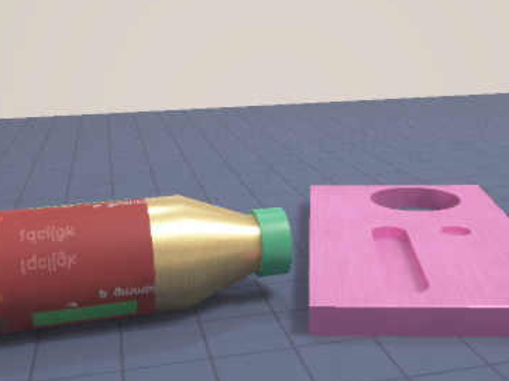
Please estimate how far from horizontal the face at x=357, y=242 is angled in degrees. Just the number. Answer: 0
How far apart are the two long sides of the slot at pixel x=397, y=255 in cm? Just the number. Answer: 1.8
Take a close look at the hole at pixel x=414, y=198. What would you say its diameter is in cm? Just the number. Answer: 5.4
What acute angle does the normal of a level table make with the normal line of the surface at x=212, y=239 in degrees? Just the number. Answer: 62
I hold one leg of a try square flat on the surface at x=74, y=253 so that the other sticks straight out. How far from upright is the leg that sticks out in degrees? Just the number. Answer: 61
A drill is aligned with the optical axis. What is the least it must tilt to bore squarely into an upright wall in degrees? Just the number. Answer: 15
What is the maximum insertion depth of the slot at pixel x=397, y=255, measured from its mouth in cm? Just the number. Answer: 0.6
